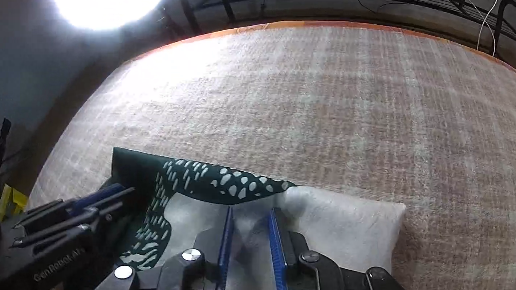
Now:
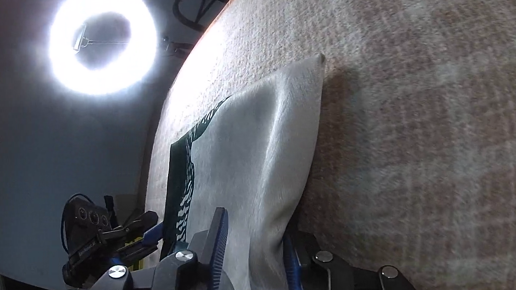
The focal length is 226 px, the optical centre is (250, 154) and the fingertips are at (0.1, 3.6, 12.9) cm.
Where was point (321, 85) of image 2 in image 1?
[394, 241]
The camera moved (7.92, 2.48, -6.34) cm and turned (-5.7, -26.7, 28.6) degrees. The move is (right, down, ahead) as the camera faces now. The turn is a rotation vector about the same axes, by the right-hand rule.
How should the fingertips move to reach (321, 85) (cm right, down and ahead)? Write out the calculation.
Same point in image 1: (394, 241)
Lens distortion: too large to triangulate
Depth ≈ 11.2 cm
Right of the camera ≈ 3.8 cm
Down from the camera ≈ -3.7 cm
From the fingertips = (right, down, depth) − fingertips = (3.8, -3.7, 11.2) − (0.1, 3.6, 12.9) = (3.7, -7.3, -1.7) cm
Between the fingers? no
